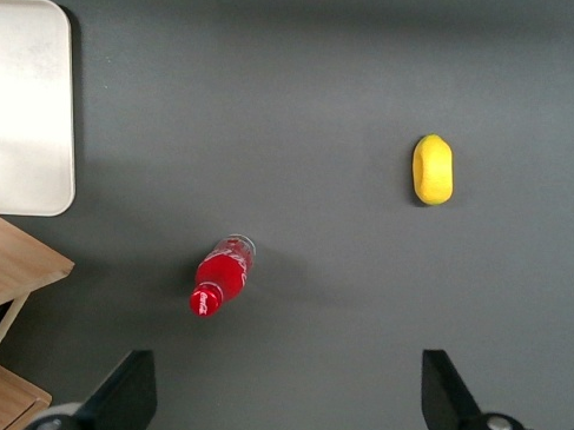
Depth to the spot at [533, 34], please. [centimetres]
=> about 55.0 centimetres
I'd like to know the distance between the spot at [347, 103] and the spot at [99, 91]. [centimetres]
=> about 31.6 centimetres
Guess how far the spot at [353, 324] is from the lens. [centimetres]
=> about 62.2 centimetres
